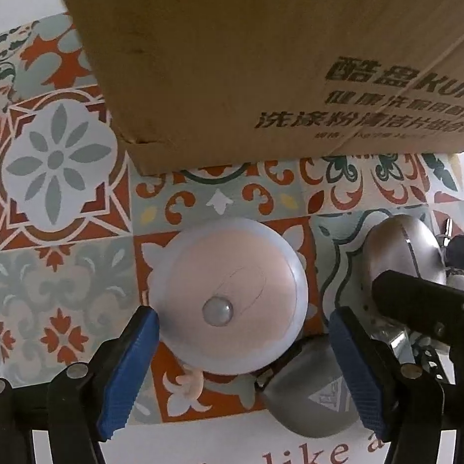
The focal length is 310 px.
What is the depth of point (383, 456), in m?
0.148
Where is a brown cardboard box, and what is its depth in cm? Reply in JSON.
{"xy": [297, 26], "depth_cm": 6.0}
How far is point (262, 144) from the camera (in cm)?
13.6
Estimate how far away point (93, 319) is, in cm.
13.9
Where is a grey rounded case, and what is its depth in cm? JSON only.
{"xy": [310, 397], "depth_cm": 12.2}
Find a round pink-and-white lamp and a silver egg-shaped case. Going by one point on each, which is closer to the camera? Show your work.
Round pink-and-white lamp: pixel (229, 296), depth ≈ 11.8 cm
Silver egg-shaped case: pixel (401, 254), depth ≈ 14.2 cm
Depths: 11.8 < 14.2
Closer: round pink-and-white lamp
